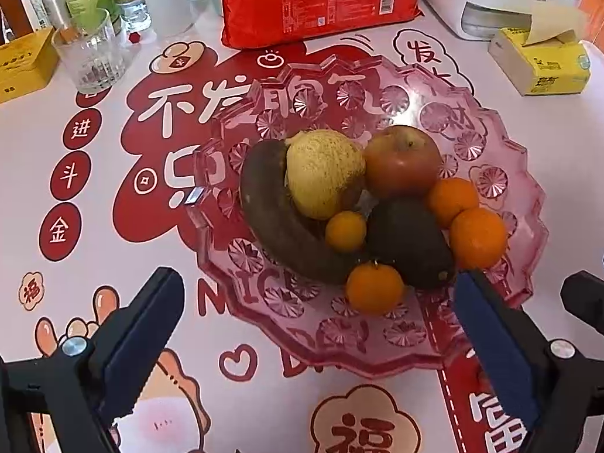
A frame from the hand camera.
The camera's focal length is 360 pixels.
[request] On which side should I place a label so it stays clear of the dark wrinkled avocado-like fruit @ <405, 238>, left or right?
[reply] left
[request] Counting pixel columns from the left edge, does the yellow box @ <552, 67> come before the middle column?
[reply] no
